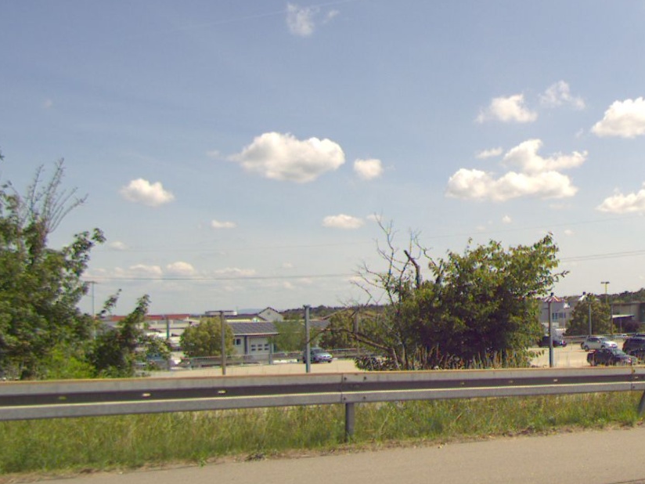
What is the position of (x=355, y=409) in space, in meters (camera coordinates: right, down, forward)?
(0.38, 1.80, 8.61)

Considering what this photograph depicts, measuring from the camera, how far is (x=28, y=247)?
34.6 feet

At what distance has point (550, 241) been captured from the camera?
1105 centimetres

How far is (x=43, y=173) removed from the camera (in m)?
10.4

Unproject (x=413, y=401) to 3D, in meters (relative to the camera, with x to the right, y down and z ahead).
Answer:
(1.07, 1.79, 8.90)

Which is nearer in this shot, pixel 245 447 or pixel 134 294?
pixel 245 447

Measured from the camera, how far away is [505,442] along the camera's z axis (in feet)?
25.7

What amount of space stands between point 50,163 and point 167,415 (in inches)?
155

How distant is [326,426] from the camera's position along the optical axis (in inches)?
325

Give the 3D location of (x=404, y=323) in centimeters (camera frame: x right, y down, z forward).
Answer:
(124, 117, 1156)

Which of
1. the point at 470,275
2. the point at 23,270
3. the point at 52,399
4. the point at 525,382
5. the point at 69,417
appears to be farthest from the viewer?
the point at 470,275

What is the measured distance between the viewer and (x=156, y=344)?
36.1 feet

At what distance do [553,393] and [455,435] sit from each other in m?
2.23

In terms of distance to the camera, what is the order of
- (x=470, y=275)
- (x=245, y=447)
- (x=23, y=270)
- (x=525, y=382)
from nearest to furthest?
(x=245, y=447) → (x=525, y=382) → (x=23, y=270) → (x=470, y=275)

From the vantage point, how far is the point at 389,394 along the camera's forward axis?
8175mm

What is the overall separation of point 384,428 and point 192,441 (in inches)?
80.6

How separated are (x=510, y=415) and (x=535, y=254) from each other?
3.11 metres

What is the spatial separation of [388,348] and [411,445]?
14.3 feet

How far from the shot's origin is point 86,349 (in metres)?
11.0

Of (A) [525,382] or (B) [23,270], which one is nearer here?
(A) [525,382]

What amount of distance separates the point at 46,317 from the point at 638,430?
24.6ft

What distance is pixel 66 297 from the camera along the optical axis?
1076 cm

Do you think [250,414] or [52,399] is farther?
[250,414]
